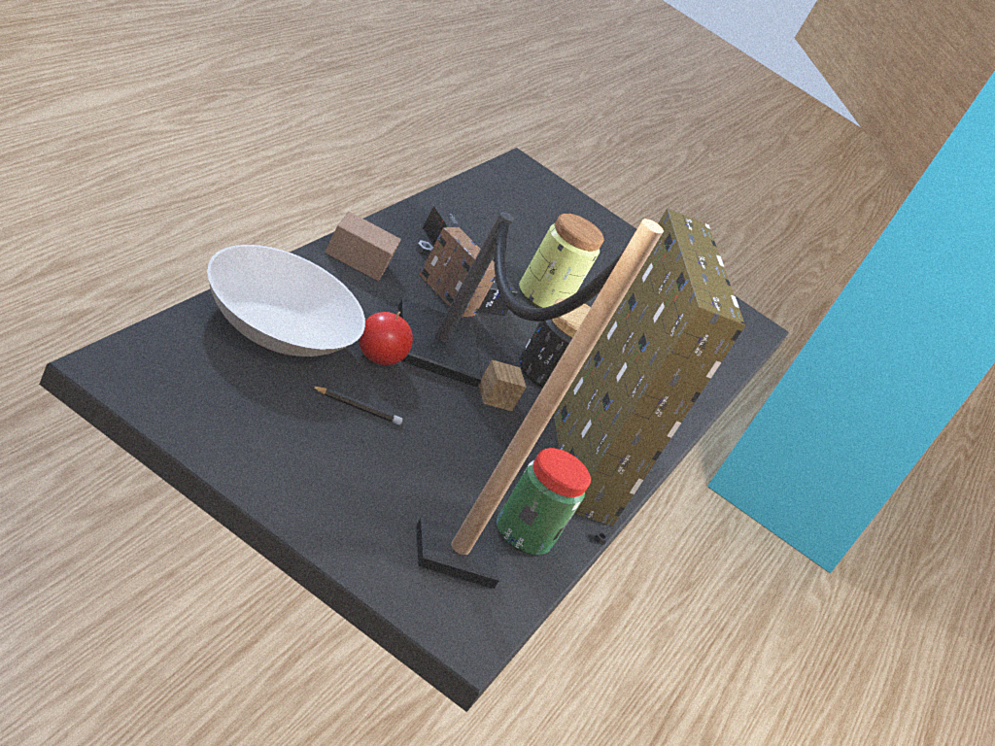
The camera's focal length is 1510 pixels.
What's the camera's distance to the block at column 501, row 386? Estimated at 175 centimetres.
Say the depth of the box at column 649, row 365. It's about 159 centimetres away.
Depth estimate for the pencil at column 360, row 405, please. Roughly 163 centimetres.
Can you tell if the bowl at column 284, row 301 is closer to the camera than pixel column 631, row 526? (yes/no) Yes.
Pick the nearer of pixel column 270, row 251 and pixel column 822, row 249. Pretty sure it's pixel column 270, row 251.
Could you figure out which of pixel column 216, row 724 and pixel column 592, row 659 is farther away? Pixel column 592, row 659 is the farther one.
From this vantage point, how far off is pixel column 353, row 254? It's roughly 186 centimetres from the lens.
